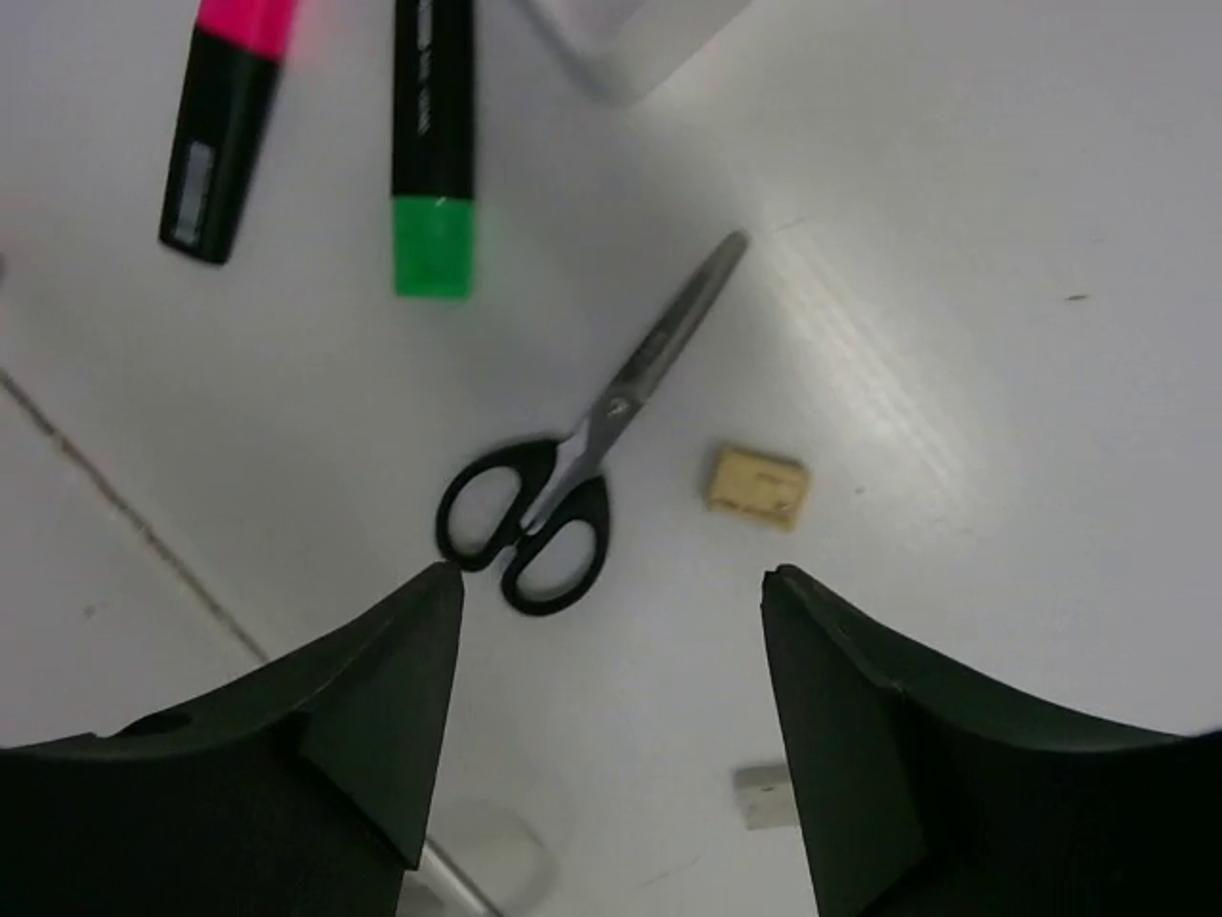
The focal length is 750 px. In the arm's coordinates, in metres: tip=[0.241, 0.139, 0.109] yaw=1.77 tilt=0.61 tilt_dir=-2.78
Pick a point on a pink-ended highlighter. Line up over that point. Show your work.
Pink-ended highlighter: pixel (239, 42)
Going straight down, the gripper lands at: (652, 441)
Error right in the picture ≈ -0.130 m
Error up in the picture ≈ 0.129 m
Picture right, in the arm's axes = (cos(yaw), sin(yaw)) = (cos(1.77), sin(1.77)) = (-0.198, 0.980)
Picture up, in the arm's axes = (-sin(yaw), cos(yaw)) = (-0.980, -0.198)
Move = error right * picture right + error up * picture up = -0.130 * (-0.198, 0.980) + 0.129 * (-0.980, -0.198) = (-0.101, -0.153) m
Goal = tip + move = (0.241, 0.139) + (-0.101, -0.153) = (0.140, -0.014) m
Length of the move = sqrt((-0.101)^2 + (-0.153)^2) = 0.183 m
Already lined up (within 0.02 m)? 0.183 >= 0.02, so no
